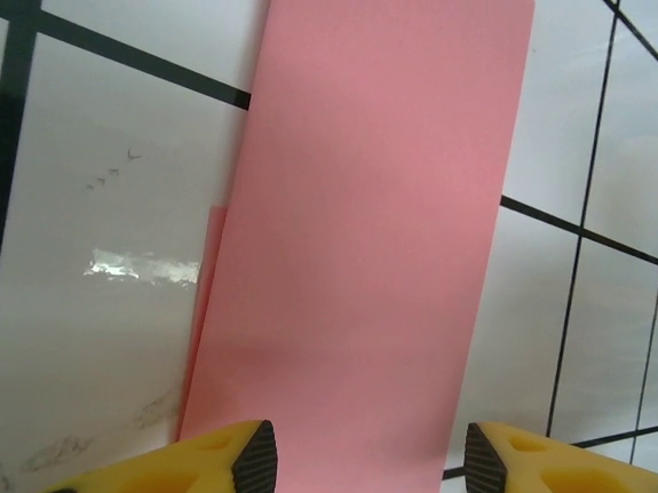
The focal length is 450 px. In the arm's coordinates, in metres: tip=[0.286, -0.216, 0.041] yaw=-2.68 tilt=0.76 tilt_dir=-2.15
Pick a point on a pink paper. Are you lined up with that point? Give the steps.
Pink paper: at (364, 203)
Where the gripper would land if lowered straight down: (292, 397)
Offset right in the picture ≈ 0.023 m
Offset up in the picture ≈ 0.051 m
Picture right, in the arm's axes = (cos(yaw), sin(yaw)) = (cos(-2.68), sin(-2.68)) = (-0.895, -0.445)
Picture up, in the arm's axes = (-sin(yaw), cos(yaw)) = (0.445, -0.895)
Move = offset right × picture right + offset up × picture up = 0.023 × (-0.895, -0.445) + 0.051 × (0.445, -0.895) = (0.002, -0.056) m
Goal = tip + move = (0.286, -0.216) + (0.002, -0.056) = (0.288, -0.272) m
Distance to move = √(0.002² + (-0.056)²) = 0.056 m
Lined up (within 0.02 m)? 0.056 ≥ 0.02, so no
